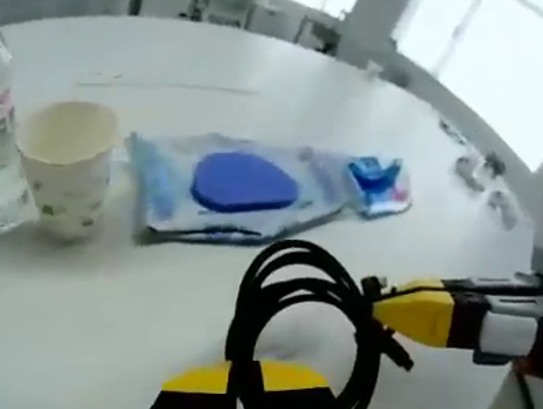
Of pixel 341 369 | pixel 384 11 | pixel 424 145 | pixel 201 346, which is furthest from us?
pixel 384 11

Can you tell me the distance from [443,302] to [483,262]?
1.402 feet

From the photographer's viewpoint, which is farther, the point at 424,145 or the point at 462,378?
the point at 424,145

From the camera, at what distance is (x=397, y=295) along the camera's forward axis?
5.99 inches

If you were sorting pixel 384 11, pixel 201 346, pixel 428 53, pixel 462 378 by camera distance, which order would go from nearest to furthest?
pixel 201 346 → pixel 462 378 → pixel 428 53 → pixel 384 11

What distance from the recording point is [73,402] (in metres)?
0.10

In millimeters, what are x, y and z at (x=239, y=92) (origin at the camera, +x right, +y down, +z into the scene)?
(-48, -186, 460)

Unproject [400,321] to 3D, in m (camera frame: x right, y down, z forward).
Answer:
(0.072, 0.061, 0.139)

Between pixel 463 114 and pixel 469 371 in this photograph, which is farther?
pixel 463 114

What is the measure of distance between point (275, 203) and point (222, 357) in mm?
151

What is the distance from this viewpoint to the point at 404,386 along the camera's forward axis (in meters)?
0.20

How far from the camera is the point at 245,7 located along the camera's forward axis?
2590 mm

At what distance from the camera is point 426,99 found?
2.12 m

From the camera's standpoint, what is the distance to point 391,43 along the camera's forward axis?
136.7cm

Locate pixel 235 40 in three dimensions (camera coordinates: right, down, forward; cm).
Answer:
(-9.0, -48.7, 76.3)

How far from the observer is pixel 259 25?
2.81 m

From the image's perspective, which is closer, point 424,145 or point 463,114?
point 424,145

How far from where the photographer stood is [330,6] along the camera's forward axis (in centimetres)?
283.9

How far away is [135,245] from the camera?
0.640 ft

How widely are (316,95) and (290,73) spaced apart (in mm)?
111

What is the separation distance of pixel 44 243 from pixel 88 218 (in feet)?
0.15

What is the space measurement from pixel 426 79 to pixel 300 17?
1678 mm

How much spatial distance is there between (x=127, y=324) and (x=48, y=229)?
91mm
